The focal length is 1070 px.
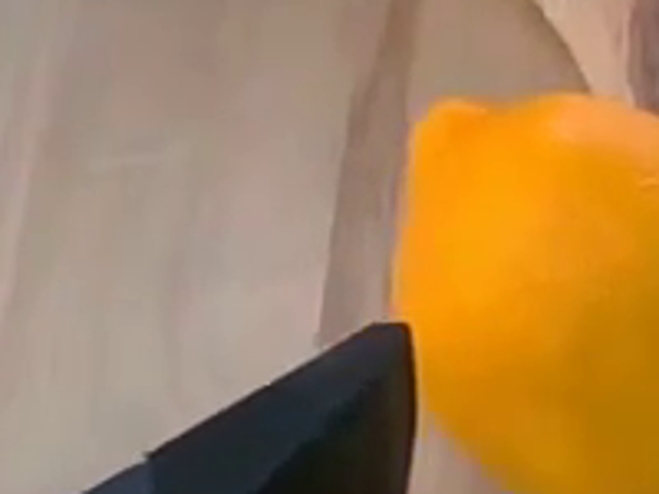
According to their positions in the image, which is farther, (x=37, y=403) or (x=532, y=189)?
(x=37, y=403)

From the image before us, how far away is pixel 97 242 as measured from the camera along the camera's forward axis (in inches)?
6.96

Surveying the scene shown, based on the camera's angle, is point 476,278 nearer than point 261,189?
Yes

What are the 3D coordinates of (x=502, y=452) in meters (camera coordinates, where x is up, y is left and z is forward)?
(-0.025, -0.021, 0.129)

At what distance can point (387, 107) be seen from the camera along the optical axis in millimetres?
176

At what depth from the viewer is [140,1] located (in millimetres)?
188

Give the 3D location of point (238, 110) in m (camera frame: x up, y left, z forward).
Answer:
(0.022, 0.014, 0.180)

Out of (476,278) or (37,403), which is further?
(37,403)

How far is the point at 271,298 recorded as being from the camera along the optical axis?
0.558 feet

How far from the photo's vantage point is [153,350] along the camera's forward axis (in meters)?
0.171

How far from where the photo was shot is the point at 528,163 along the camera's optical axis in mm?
125

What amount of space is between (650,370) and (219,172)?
0.085 m

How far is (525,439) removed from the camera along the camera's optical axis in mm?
124

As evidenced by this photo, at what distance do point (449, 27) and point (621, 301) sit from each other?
77mm

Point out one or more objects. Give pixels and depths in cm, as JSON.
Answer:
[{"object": "lemon", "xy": [654, 337], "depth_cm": 11.5}]

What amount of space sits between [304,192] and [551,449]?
68 mm

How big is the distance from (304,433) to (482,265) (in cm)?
4.6

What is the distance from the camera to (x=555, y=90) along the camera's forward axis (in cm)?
17.3
